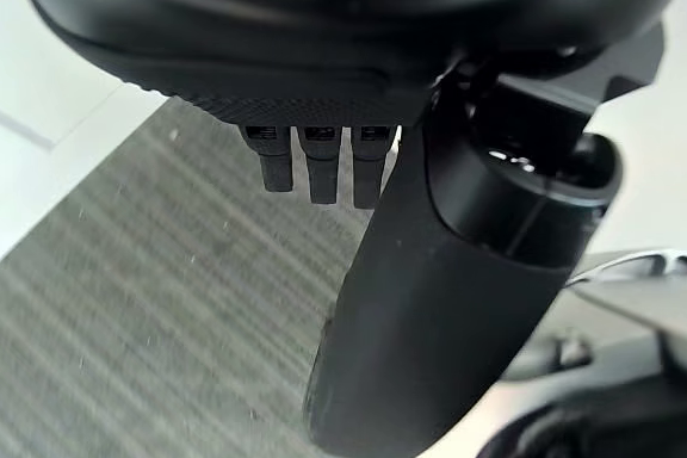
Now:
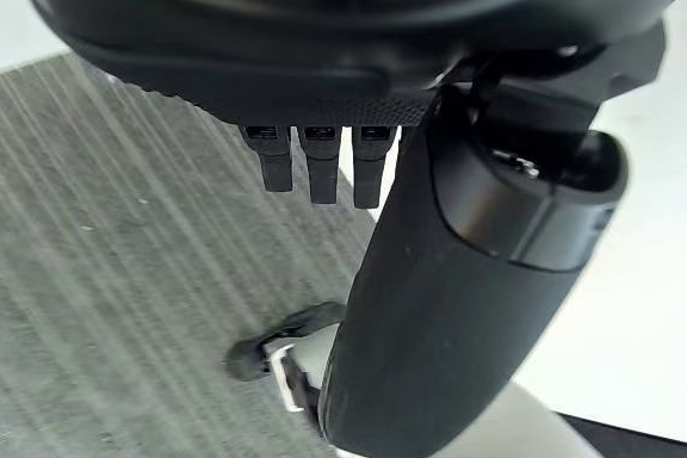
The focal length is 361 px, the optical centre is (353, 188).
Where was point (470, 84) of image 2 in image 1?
on the gripper
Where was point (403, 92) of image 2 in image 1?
on the gripper
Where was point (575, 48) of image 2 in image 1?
on the gripper
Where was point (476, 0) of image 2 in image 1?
on the gripper
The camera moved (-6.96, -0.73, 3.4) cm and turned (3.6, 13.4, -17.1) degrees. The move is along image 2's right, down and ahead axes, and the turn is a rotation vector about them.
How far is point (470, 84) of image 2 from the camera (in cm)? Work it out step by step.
In image 1: it moves with the camera, so can't triangulate
Depth by eye ≈ 6.5 cm
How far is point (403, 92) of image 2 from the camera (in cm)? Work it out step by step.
In image 1: it moves with the camera, so can't triangulate
Depth by eye ≈ 7.0 cm
